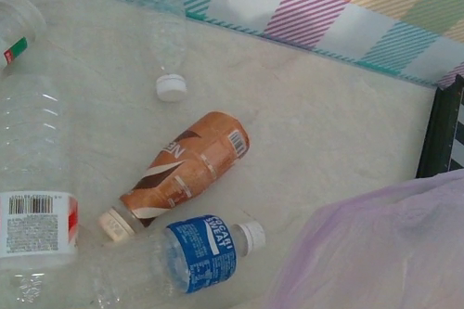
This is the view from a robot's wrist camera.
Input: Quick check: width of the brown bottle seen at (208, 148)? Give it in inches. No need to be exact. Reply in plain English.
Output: The brown bottle seen at (208, 148) has a width of 2 in.
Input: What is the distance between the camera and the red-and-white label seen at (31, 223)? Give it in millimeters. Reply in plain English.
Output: From the lens, the red-and-white label seen at (31, 223) is about 265 mm away.
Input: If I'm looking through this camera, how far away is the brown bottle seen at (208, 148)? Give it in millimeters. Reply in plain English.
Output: The depth of the brown bottle seen at (208, 148) is 346 mm.
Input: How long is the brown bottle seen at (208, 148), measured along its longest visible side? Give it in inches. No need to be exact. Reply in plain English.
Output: In the real world, the longest dimension of the brown bottle seen at (208, 148) is about 6 in.
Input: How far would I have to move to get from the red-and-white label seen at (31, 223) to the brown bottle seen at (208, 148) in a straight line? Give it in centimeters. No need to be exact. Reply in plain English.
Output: The actual distance between the red-and-white label seen at (31, 223) and the brown bottle seen at (208, 148) is close to 16 cm.
